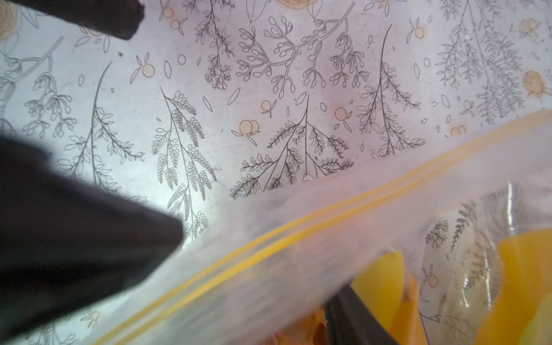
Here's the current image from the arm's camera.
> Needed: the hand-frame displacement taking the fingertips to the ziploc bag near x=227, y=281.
Left: 1.2 inches, then down: 1.1 inches, then forward: 0.7 inches.
